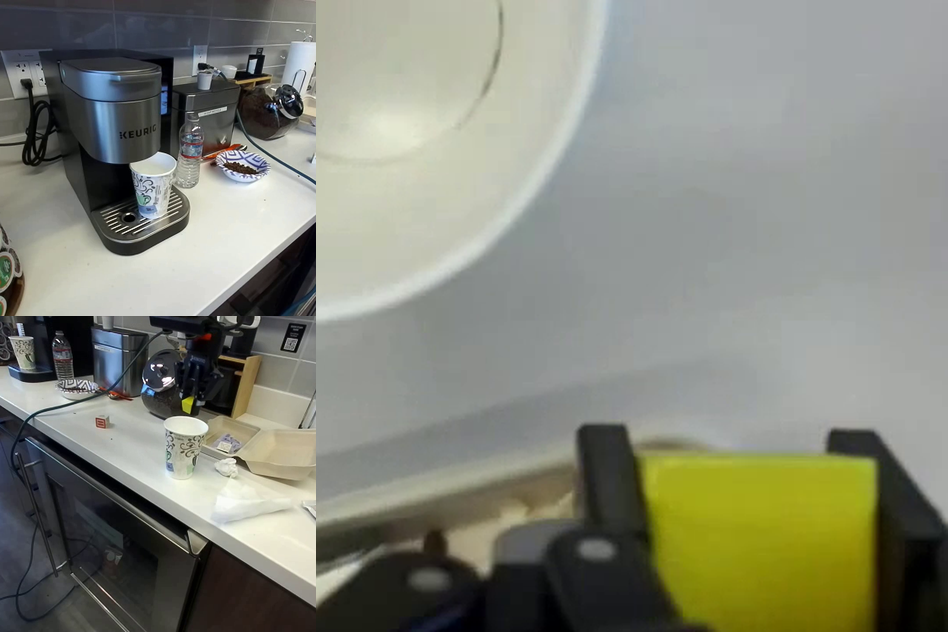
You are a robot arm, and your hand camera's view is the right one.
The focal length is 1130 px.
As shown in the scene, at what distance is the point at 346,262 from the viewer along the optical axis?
0.170 metres

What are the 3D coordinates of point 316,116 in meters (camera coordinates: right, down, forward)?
(-0.070, -0.044, 0.247)

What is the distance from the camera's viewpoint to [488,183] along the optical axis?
0.171 metres

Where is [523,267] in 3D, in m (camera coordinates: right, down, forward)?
(-0.026, -0.011, 0.267)

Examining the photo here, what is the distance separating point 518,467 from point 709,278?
0.210ft

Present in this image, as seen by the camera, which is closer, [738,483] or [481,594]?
[481,594]

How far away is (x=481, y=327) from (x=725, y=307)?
0.058 meters

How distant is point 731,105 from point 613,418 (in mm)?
79

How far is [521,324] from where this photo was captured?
0.270 meters

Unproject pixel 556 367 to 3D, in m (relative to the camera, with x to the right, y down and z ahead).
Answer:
(-0.019, 0.013, 0.273)

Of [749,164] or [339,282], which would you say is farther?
[749,164]

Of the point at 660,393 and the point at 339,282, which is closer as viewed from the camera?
the point at 339,282

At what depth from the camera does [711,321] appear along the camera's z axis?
275 mm

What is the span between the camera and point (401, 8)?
244 millimetres

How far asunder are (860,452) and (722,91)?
0.127 metres

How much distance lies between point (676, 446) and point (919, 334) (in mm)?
64

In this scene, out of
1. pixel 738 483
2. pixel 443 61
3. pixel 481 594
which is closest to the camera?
pixel 481 594

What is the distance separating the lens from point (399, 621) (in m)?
0.108

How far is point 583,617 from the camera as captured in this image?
4.32 inches

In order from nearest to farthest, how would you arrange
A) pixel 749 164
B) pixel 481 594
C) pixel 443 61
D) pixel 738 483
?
pixel 481 594 < pixel 738 483 < pixel 443 61 < pixel 749 164

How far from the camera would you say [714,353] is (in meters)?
0.276

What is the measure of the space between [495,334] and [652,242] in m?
0.043

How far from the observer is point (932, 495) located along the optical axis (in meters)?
0.290
